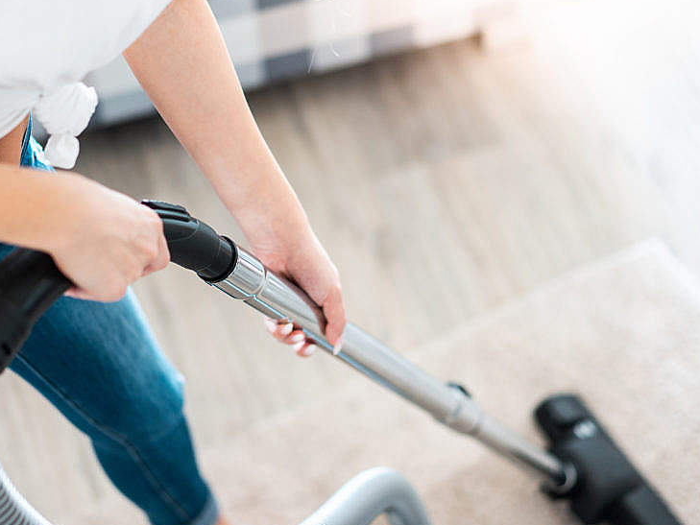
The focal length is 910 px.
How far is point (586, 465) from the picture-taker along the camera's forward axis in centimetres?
135

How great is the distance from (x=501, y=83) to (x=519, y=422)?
80 centimetres

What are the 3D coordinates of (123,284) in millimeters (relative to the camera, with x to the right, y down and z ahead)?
(-155, 15, 615)

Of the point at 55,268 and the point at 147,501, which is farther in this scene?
the point at 147,501

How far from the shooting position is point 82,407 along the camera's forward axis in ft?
3.23

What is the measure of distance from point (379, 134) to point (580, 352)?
0.61 meters

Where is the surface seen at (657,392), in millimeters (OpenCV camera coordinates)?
(495, 210, 1496)

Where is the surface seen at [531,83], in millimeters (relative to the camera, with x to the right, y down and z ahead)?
(381, -377, 1961)

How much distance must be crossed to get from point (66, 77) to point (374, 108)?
50.7 inches

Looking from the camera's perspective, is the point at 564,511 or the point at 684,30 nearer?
the point at 564,511

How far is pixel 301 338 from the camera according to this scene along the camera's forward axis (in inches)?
37.1

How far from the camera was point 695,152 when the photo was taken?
1861mm

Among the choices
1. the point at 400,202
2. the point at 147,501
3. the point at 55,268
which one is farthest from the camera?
the point at 400,202

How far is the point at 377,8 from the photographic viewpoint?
1.74 meters

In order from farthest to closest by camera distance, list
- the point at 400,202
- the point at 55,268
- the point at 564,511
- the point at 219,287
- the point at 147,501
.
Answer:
the point at 400,202 → the point at 564,511 → the point at 147,501 → the point at 219,287 → the point at 55,268

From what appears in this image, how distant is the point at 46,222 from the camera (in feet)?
1.85

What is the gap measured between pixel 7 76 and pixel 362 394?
0.99 m

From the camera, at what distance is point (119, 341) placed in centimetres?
96

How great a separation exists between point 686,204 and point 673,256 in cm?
15

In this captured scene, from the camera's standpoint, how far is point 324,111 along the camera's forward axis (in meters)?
1.89

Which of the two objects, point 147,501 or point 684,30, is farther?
point 684,30

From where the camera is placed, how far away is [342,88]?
193 cm

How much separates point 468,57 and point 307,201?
532 millimetres
